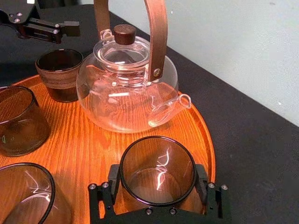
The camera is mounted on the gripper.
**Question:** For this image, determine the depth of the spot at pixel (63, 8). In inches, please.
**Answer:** 25.2in

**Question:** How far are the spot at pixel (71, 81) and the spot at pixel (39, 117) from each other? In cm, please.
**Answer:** 7.3cm

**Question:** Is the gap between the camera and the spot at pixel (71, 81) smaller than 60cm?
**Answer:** yes

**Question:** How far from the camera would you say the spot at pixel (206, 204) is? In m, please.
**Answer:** 0.146m

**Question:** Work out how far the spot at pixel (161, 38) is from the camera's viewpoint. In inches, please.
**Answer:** 6.8in

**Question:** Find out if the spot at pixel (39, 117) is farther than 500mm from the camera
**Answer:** no

